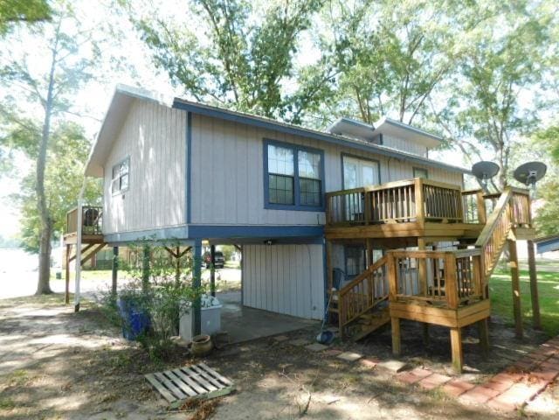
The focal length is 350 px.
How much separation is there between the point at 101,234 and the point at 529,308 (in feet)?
47.6

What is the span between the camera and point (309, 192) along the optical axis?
955 cm

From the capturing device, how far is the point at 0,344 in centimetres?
777

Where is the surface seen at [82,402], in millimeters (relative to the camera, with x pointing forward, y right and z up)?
(4730, -2687, -2627)

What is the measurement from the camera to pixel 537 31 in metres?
20.4

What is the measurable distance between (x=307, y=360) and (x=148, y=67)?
21.8 m

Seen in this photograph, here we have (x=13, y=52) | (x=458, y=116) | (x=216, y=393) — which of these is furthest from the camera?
(x=458, y=116)

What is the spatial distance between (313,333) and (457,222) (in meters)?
4.43

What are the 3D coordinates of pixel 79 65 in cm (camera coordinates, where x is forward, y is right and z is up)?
(1838, -1058, 766)

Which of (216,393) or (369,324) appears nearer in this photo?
(216,393)

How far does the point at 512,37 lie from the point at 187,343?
25.5 metres

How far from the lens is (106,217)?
40.8ft

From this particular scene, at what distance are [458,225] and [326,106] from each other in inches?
797

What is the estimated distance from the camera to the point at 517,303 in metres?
7.51

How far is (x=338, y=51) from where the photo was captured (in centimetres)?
2195

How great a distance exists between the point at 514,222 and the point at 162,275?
26.4 feet

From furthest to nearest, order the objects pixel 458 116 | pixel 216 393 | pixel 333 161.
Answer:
pixel 458 116 → pixel 333 161 → pixel 216 393

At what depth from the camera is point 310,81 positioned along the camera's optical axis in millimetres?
22984

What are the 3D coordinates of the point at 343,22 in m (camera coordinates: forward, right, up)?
(22.20, 4.11, 12.00)

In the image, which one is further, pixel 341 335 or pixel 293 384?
pixel 341 335

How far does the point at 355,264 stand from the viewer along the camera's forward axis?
10.9 m

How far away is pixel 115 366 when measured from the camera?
20.1ft

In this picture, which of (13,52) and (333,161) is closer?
(333,161)
